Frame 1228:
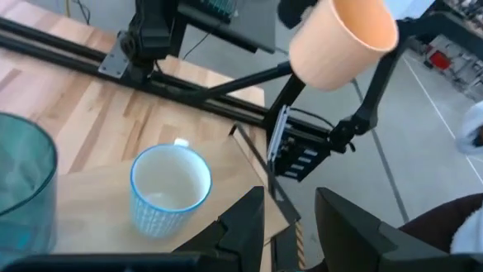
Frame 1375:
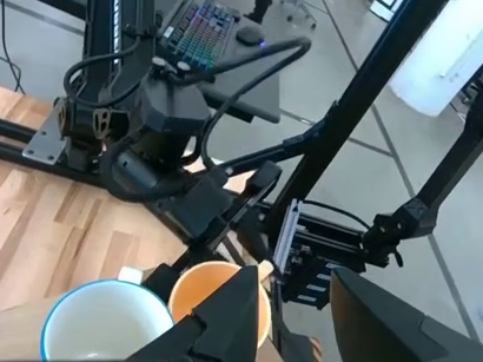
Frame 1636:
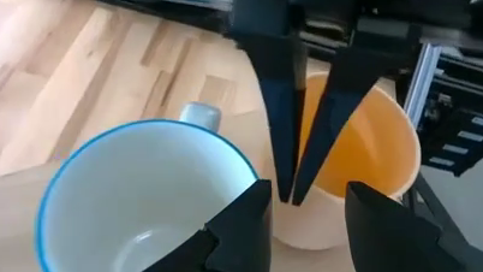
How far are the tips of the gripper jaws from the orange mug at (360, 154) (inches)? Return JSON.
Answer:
{"estimate_in": 5.7}
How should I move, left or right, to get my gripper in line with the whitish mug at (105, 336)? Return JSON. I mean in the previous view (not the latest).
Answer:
{"estimate": "left"}
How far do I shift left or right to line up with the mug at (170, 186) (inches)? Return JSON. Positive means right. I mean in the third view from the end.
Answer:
{"right_in": -5.5}
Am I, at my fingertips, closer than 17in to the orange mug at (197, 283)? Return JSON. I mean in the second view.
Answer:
{"estimate": true}
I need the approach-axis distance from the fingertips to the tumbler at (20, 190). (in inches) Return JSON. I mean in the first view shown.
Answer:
{"estimate_in": 4.3}
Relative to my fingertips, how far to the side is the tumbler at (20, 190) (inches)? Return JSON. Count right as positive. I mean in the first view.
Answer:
{"right_in": -8.8}
